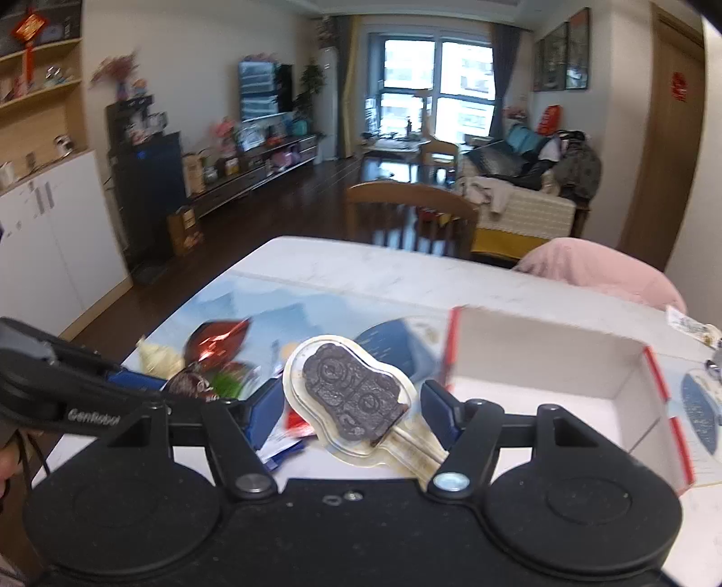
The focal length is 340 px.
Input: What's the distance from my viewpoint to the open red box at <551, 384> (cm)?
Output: 38 centimetres
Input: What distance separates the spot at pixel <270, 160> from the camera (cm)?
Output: 339 centimetres
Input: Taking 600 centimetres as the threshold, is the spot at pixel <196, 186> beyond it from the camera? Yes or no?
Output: no
